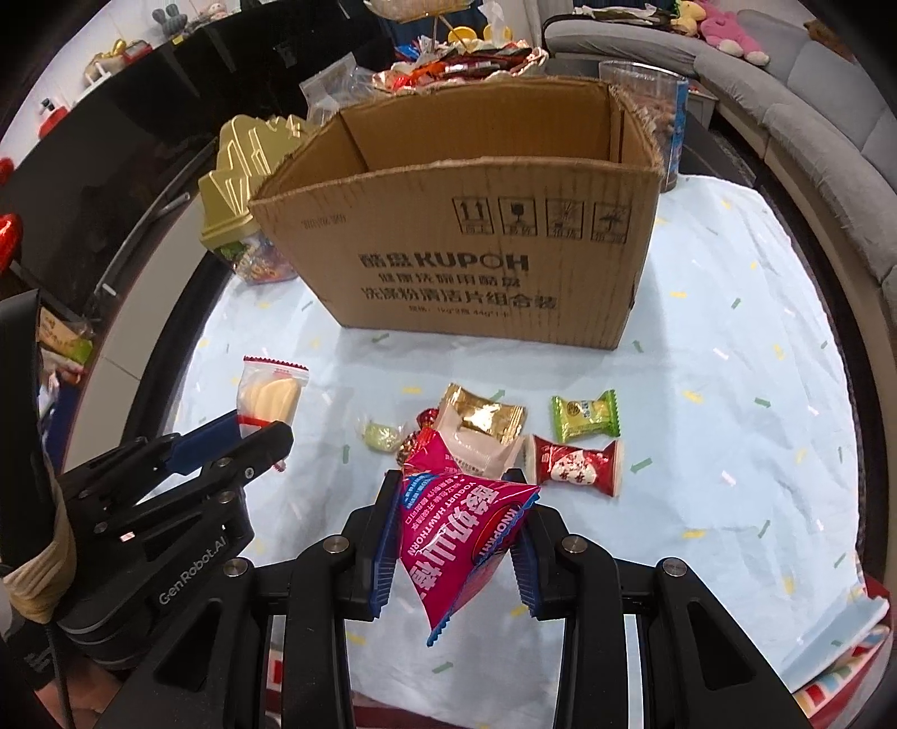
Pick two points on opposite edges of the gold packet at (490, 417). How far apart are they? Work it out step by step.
True size ≈ 5.6 cm
Opposite edges: (441, 401), (521, 428)
Size in pixels = √((521 − 441)² + (428 − 401)²) = 84 px
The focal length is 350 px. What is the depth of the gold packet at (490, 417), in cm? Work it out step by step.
Depth = focal length × true size / size in pixels = 350 × 5.6 / 84 = 23.3 cm
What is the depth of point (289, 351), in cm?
31.1
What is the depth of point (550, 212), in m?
0.138
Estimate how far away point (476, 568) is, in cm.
8.4
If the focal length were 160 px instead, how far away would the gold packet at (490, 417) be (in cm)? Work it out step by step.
Depth = focal length × true size / size in pixels = 160 × 5.6 / 84 = 10.7 cm
